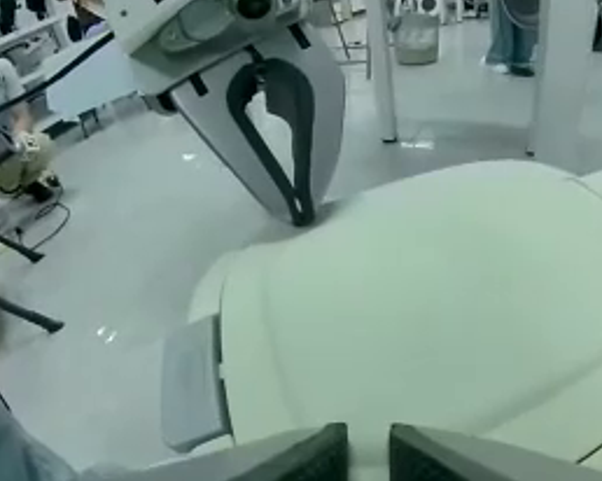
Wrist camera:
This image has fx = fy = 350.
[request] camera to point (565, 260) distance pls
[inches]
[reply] Depth: 5.1 in.
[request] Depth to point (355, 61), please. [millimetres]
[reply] Roughly 2469 mm from the viewpoint.
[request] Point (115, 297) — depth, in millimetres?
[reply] The depth is 913 mm.
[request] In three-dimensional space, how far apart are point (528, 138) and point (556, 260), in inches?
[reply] It comes to 48.8 in.
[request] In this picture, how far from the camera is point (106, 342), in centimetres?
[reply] It's roughly 78.7 cm from the lens.
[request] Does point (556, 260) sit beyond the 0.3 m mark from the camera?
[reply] No.
